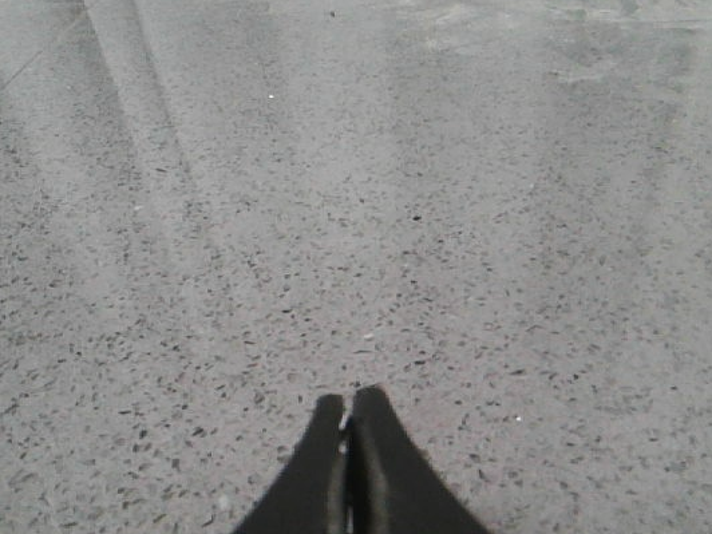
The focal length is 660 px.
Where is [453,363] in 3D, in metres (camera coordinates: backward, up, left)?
(-0.199, -0.029, -0.029)

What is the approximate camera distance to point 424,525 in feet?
0.238

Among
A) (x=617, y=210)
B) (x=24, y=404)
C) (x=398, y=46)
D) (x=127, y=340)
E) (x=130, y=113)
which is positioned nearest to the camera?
(x=24, y=404)

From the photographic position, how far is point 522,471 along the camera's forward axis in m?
0.167

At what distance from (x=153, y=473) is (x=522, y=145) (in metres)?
0.224

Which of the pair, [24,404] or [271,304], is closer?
[24,404]

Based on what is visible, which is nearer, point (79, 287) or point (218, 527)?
point (218, 527)

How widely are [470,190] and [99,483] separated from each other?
18.3 cm

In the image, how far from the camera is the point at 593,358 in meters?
0.198

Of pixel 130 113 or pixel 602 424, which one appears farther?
pixel 130 113

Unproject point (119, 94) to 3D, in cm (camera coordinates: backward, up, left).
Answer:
(-39.3, 10.3, 14.1)

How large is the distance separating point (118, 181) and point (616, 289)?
0.218 metres

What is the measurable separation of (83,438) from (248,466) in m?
0.048

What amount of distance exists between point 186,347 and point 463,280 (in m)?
0.096

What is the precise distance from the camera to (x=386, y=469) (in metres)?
0.085

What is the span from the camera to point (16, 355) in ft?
0.689

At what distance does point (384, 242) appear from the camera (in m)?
0.253

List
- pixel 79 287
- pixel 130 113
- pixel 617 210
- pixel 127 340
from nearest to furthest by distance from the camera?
1. pixel 127 340
2. pixel 79 287
3. pixel 617 210
4. pixel 130 113

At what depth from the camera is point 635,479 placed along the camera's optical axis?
164mm

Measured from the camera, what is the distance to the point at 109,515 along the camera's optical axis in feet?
0.531

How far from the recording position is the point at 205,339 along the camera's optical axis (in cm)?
21.2

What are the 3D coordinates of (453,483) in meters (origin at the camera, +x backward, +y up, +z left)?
(-0.165, -0.054, -0.024)

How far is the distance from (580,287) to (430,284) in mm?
50
